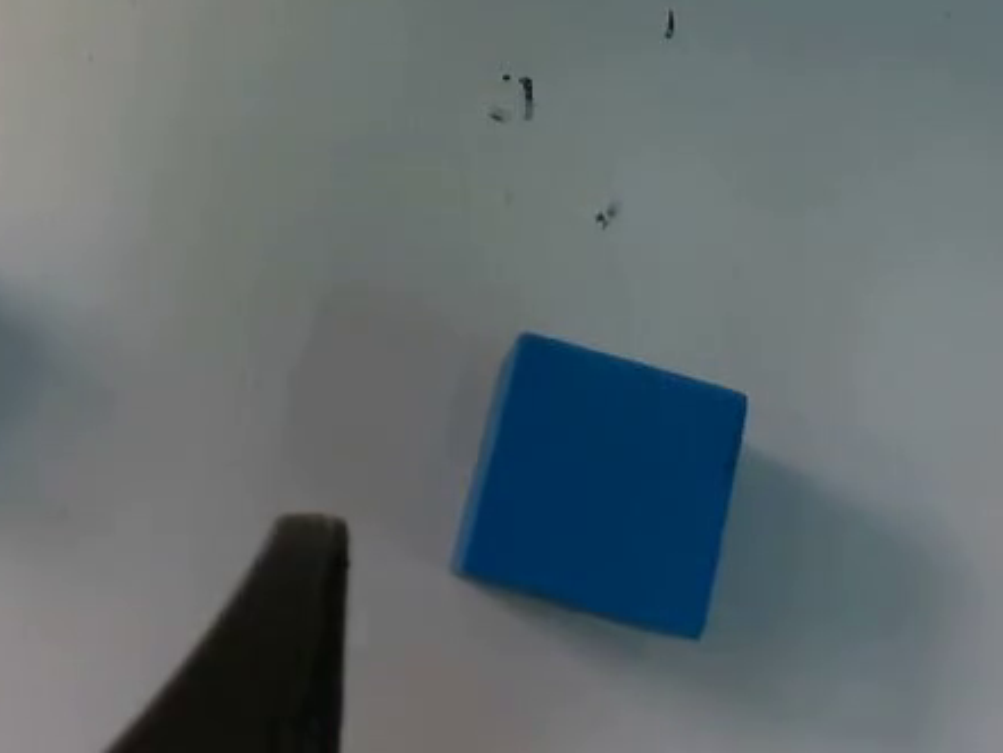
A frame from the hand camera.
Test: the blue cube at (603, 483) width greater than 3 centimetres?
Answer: yes
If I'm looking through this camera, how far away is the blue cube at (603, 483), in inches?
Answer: approximately 10.9 inches
